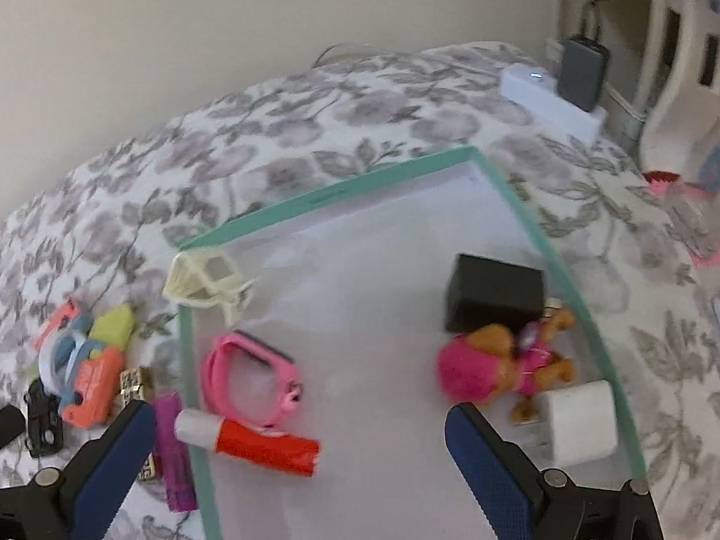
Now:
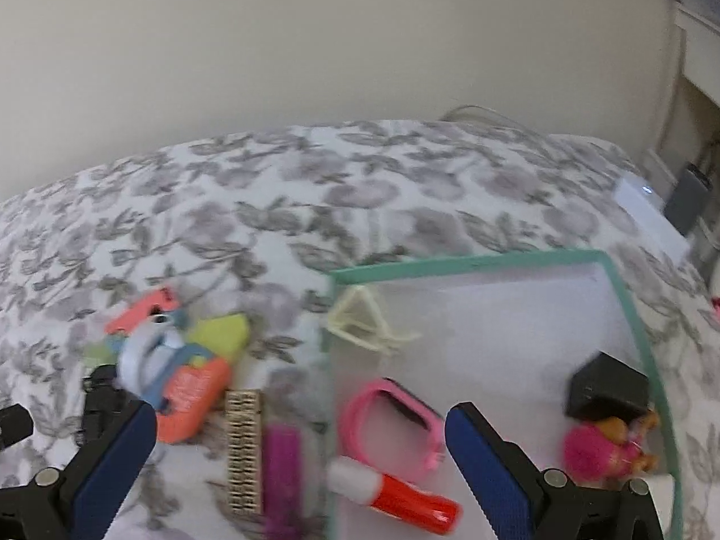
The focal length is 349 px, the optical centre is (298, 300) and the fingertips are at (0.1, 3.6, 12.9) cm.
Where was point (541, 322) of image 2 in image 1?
[405, 238]
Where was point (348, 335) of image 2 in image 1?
[186, 300]
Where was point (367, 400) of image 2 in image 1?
[220, 355]
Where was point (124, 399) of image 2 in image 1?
[55, 401]
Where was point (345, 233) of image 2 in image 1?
[206, 205]
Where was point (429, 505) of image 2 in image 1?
[283, 446]
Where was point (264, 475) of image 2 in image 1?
[157, 440]
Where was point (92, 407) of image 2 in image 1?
[33, 415]
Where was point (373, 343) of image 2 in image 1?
[211, 301]
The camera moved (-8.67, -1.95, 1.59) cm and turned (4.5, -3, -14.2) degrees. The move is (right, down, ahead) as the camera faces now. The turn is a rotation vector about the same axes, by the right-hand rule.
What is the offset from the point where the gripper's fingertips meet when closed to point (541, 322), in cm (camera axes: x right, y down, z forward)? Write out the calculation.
Same point in image 1: (405, 238)
Lens distortion: too large to triangulate
Estimated depth ≈ 21.0 cm
Right of the camera ≈ 17.8 cm
Down from the camera ≈ 1.6 cm
Offset = (right, down, depth) - fingertips = (17.8, 1.6, 21.0) - (0.1, 3.6, 12.9) = (17.7, -2.0, 8.1) cm
Would closing now pinch that exact spot? no
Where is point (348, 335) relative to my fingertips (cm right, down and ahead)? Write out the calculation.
Same point in image 1: (186, 300)
Lens distortion: small
With the camera's turn undone = (186, 300) rotated by (-4.5, 3, 14.2) degrees = (206, 302)
Shift in x = 206 - 348 = -142 px
Pixels from centre = 206 - 298 = -92 px
Depth = (focal length * move right - pixels from centre * move ahead) / shift = (349 * (-8.67) - (-92) * 1.59) / (-142) = (-3025.83 - (-146.28)) / (-142) = -2879.55 / (-142) = 20.3 cm
Right of the camera = (x - centre x) * depth / focal length = (348 - 298) * 20.3 / 349 = 2.9 cm
Down from the camera = (y - centre y) * depth / focal length = (335 - 300) * 20.3 / 349 = 2.0 cm
Offset = (right, down, depth) - fingertips = (2.9, 2.0, 20.3) - (0.1, 3.6, 12.9) = (2.8, -1.6, 7.4) cm
Would closing now pinch that exact spot? no
